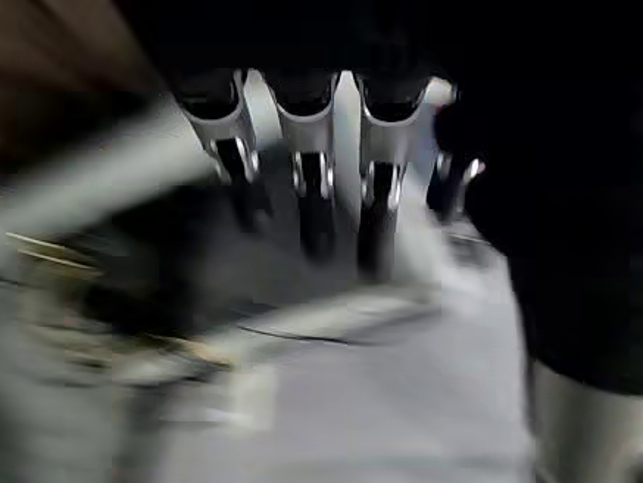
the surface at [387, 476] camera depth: 0.574 m
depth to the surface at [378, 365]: 0.683 m
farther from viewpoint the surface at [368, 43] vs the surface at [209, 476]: the surface at [209, 476]
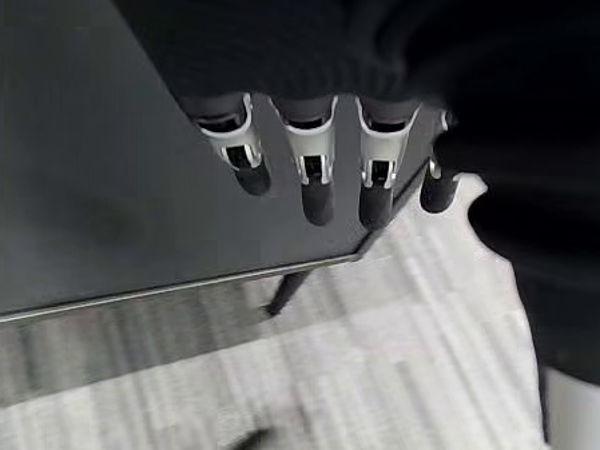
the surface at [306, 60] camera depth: 0.076 m
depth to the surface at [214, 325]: 0.665 m
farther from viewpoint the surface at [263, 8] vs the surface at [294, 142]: the surface at [294, 142]
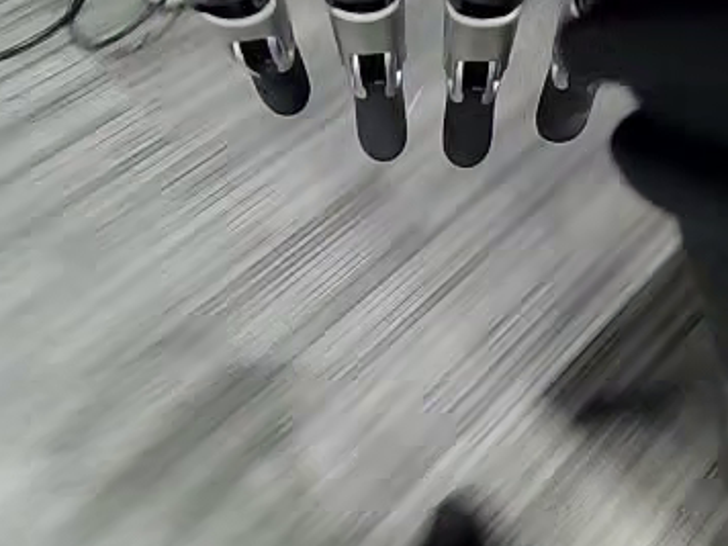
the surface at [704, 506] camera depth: 0.627 m
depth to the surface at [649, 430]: 0.644 m
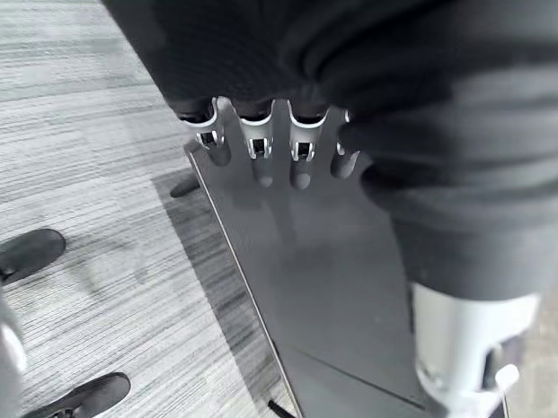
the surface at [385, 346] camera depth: 0.318 m
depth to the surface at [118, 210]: 0.607 m
